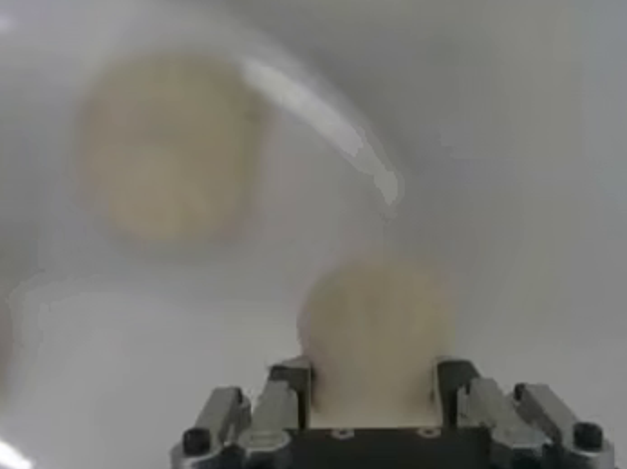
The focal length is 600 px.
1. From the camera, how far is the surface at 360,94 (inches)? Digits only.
12.5
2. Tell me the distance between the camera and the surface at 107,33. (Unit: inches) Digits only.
10.6
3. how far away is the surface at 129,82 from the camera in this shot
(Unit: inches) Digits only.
10.9
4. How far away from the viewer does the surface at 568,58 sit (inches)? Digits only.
13.8
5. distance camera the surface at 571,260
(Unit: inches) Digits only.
13.7
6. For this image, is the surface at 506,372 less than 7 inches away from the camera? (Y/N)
N.
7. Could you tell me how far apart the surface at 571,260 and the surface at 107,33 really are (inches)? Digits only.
11.0
